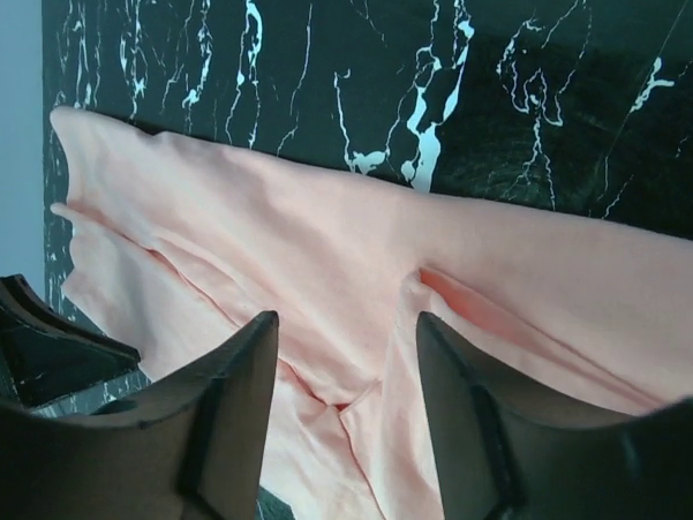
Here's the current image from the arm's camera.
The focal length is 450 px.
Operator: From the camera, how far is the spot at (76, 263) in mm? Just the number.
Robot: 485
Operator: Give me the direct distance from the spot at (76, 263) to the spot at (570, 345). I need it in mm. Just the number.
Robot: 495
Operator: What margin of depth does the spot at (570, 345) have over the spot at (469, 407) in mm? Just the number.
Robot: 72
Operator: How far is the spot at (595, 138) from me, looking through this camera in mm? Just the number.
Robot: 147
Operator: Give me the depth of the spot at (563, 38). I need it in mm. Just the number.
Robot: 150
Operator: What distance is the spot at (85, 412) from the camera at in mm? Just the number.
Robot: 551
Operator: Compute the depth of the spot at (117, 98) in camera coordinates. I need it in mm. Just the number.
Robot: 391
